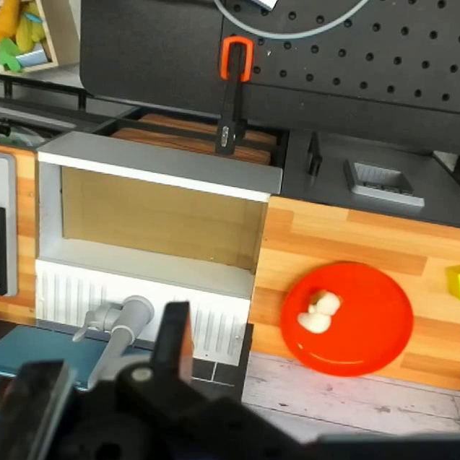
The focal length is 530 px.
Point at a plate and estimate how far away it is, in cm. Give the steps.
Position in the image: (377, 325)
Edge pixels: (278, 315), (414, 323)
Size in pixels = √((414 − 278)² + (323 − 315)²) = 136 px
True size ≈ 19.0 cm
Distance = focal length × true size ÷ size in pixels = 530 × 19.0 ÷ 136 = 74.0 cm
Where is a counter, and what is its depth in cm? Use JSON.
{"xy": [427, 250], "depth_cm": 71.5}
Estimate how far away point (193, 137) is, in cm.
101.8
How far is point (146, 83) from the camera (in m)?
0.689
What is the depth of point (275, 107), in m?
0.671
